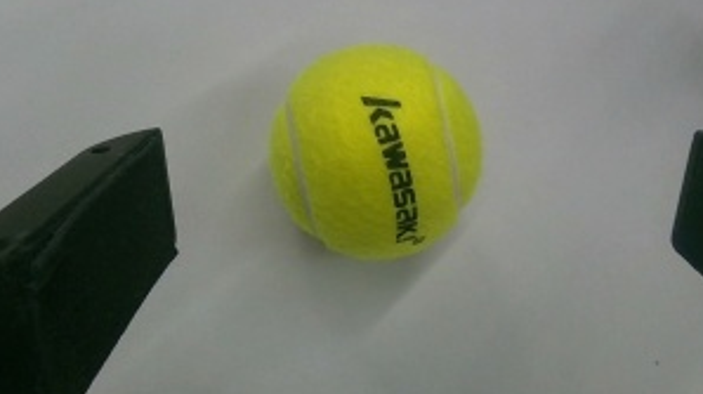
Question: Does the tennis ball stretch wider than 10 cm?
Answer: no

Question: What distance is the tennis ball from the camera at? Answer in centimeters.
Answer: 13.1 cm

